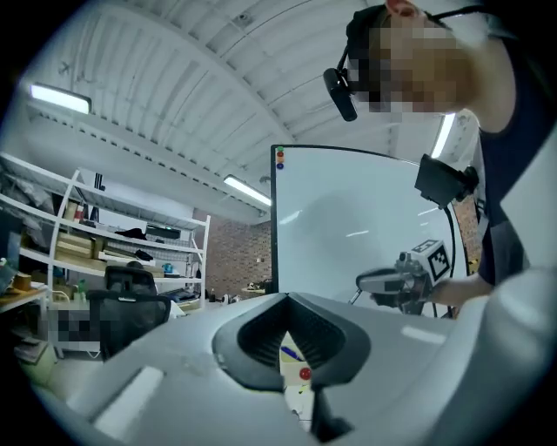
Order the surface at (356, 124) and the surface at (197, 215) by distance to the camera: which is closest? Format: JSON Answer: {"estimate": "surface at (356, 124)"}
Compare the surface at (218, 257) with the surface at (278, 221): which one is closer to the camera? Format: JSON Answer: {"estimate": "surface at (278, 221)"}
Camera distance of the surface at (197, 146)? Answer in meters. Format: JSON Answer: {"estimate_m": 1.58}
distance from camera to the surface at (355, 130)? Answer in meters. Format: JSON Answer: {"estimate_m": 1.44}
